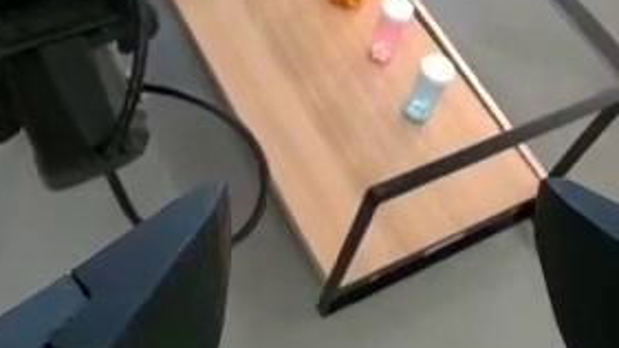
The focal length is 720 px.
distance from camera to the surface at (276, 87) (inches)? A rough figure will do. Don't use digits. Twenty-three inches.
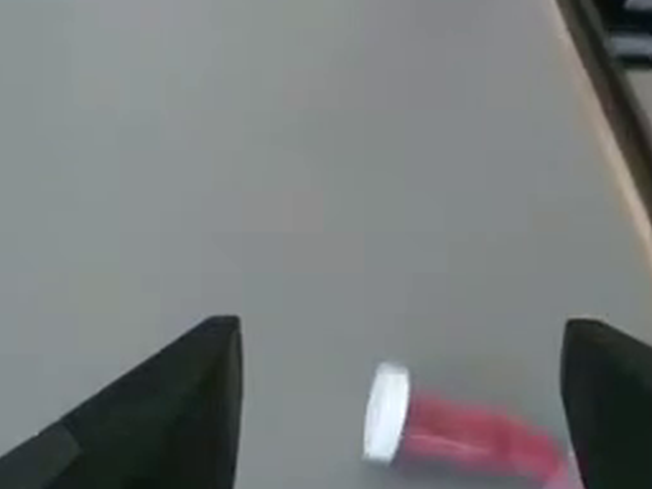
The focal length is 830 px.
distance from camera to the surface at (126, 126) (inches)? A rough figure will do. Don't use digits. Twelve inches.
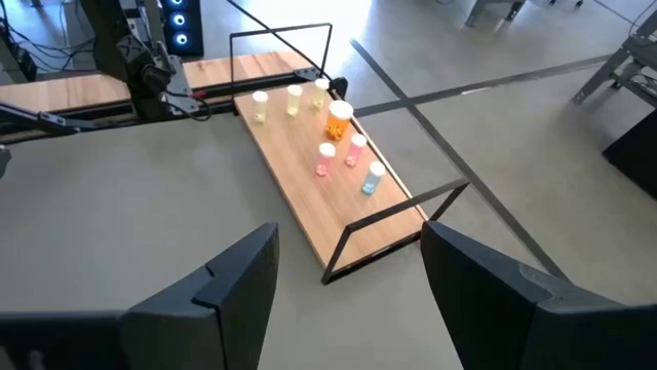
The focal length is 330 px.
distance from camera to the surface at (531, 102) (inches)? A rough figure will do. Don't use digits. Ninety-nine inches.
